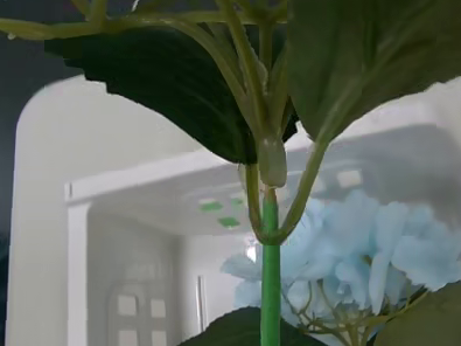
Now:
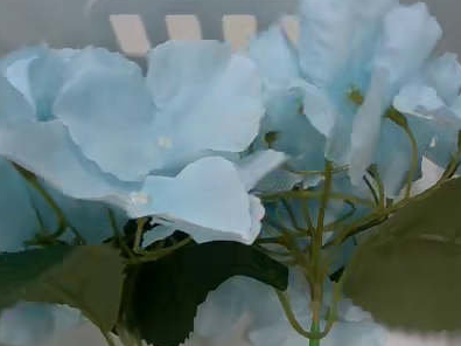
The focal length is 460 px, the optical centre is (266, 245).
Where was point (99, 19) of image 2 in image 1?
[189, 203]
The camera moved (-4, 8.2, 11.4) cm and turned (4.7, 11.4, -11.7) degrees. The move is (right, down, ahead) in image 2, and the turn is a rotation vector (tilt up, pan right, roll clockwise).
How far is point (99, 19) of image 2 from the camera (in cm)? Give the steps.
Match in image 1: (189, 203)
Lens distortion: small
Corrected for the turn = (189, 203) rotated by (-4.7, -11.4, 11.7) degrees = (99, 214)
Shift in y = 214 − 19 = 195 px
Pixels from centre = 214 − 245 = -31 px
Depth = (focal length × move down − pixels from centre × move ahead) / shift = (460 × 8.2 − (-31) × 11.4) / 195 = (3772 − (-353.4)) / 195 = 4125.4 / 195 = 21.2 cm
